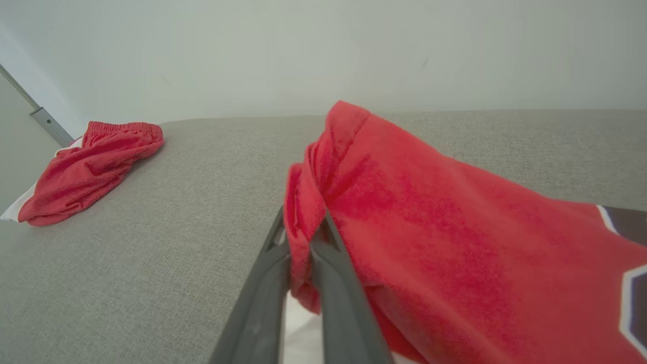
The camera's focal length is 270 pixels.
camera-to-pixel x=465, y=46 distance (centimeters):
37.5
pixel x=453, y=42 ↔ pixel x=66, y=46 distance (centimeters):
96.0
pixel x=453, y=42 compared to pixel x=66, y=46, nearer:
pixel x=453, y=42
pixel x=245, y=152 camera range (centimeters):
31.3
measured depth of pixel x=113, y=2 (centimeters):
54.9
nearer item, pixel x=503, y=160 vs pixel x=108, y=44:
pixel x=503, y=160
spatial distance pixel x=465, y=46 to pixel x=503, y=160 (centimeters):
22.4
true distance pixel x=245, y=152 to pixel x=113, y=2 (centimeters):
56.5
